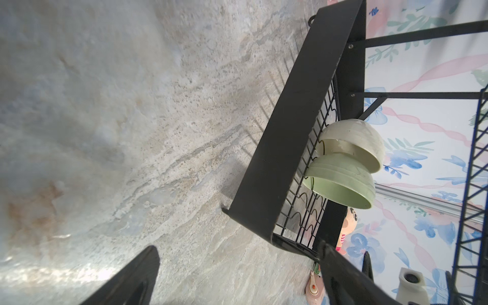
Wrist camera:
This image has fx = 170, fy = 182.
Prompt: How far do I shift left or right to line up with the pale green bowl at pixel (338, 177) in cm?
Response: right: 14.7 cm

Prompt: What is the remaining forward travel for the fingers to reach the pale green bowl at pixel (338, 177) in cm?
Response: 15.2 cm

